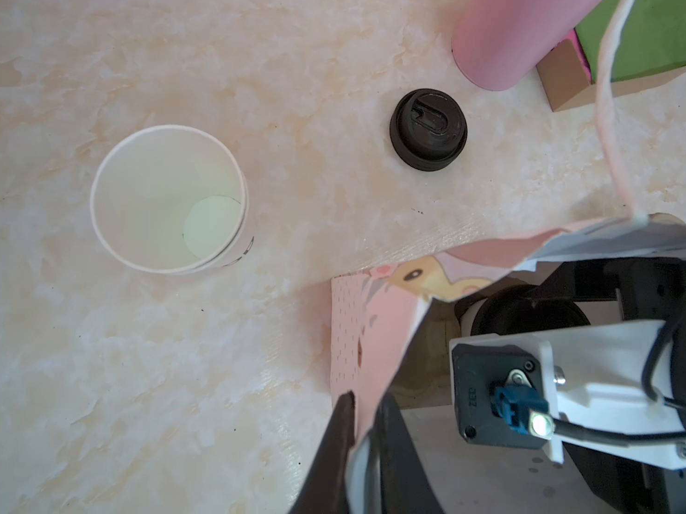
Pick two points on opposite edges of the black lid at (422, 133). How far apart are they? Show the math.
Real span ≈ 8.7 cm
Endpoints: (400, 156), (455, 101)
Span in pixels = √((455 - 400)² + (156 - 101)²) = 78 px
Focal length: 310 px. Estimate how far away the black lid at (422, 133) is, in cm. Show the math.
Distance = focal length × real span / span in pixels = 310 × 8.7 / 78 = 34.6 cm
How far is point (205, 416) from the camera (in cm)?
28.6
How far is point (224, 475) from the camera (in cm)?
28.2
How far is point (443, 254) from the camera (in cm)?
9.7
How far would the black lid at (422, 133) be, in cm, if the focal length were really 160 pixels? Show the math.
Distance = focal length × real span / span in pixels = 160 × 8.7 / 78 = 17.8 cm
